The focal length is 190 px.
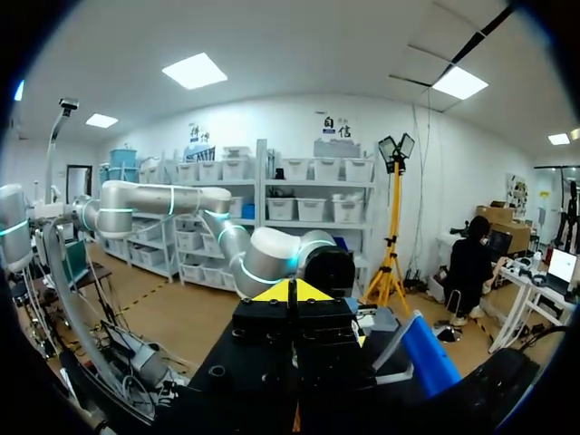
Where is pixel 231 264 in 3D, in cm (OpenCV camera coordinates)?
(-15.8, 13.3, 45.5)

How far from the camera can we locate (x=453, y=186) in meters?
2.105

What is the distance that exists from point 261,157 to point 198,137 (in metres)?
1.414

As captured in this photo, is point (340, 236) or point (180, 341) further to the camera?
point (340, 236)

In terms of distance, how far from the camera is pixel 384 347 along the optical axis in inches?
18.84

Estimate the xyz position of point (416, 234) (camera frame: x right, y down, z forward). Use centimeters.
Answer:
(168.2, 31.1, 222.7)

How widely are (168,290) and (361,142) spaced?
3.172m

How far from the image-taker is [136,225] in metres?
2.232

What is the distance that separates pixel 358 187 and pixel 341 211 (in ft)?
1.135

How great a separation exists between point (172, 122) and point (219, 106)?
97.5cm

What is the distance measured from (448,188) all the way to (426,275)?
4.370 ft

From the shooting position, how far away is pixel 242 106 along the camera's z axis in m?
2.385

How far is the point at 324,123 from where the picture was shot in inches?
89.66

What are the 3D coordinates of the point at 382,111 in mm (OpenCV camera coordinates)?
(1218, -1376, 2154)

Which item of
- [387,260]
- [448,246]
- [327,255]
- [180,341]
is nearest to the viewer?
[327,255]

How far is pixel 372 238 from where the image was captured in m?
1.859

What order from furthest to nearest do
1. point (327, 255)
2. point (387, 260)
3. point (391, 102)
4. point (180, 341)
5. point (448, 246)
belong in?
point (391, 102) → point (448, 246) → point (387, 260) → point (180, 341) → point (327, 255)

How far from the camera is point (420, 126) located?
209.2cm

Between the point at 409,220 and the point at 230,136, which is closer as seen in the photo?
the point at 409,220

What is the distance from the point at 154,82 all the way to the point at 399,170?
9.966ft

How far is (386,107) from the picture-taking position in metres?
2.139

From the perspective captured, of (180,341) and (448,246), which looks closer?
(180,341)

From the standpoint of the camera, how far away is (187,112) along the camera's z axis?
2.502 metres
